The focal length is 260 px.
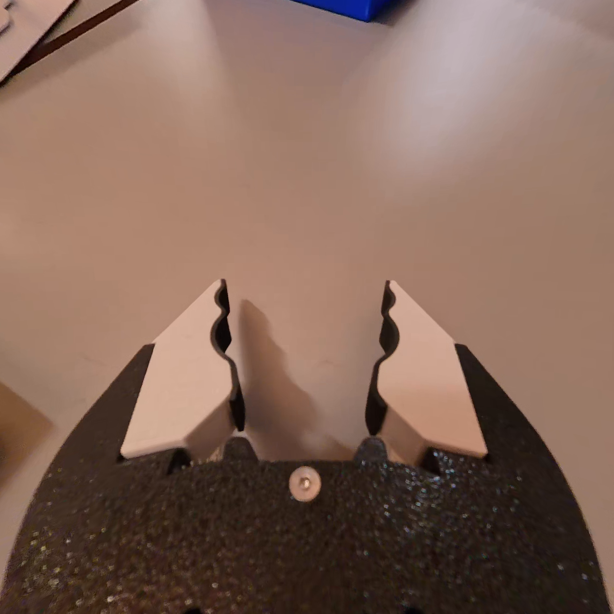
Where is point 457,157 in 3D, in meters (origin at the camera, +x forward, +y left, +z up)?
(0.219, -0.128, 0.127)

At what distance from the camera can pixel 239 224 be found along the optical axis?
19.5 cm

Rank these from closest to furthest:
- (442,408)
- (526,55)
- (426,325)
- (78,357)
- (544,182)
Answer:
(442,408)
(426,325)
(78,357)
(544,182)
(526,55)

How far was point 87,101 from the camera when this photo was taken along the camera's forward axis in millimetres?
249

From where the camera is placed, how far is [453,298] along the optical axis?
17.1 cm

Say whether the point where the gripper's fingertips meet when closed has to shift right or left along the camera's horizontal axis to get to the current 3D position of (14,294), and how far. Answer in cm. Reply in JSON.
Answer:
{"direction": "left", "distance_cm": 19.7}

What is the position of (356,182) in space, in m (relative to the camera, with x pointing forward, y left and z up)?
(0.209, -0.040, 0.101)

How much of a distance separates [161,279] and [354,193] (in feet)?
0.52

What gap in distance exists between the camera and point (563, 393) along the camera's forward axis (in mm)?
148

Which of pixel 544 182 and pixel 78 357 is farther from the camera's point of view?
pixel 544 182

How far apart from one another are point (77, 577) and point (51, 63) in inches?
17.66

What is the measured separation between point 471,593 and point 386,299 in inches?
3.93

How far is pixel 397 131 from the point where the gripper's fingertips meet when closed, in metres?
0.18

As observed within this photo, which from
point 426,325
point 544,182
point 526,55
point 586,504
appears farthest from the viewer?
point 526,55

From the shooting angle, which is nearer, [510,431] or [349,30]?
[510,431]

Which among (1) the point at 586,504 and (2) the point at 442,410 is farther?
(1) the point at 586,504

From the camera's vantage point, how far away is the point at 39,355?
0.16 meters

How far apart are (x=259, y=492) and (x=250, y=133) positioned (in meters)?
0.27

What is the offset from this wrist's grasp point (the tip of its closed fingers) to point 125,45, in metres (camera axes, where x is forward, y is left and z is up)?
(0.133, 0.202, 0.276)

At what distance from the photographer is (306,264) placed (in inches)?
7.14

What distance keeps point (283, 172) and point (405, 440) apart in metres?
0.21

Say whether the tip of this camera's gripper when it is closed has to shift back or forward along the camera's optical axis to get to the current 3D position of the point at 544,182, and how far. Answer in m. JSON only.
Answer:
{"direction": "forward", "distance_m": 0.055}

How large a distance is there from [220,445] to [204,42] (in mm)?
408

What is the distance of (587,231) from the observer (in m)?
0.19

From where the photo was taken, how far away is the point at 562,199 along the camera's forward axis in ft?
0.66

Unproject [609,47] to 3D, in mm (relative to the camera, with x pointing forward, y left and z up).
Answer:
(277, -325, 279)

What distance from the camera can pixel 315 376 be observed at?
0.15 meters
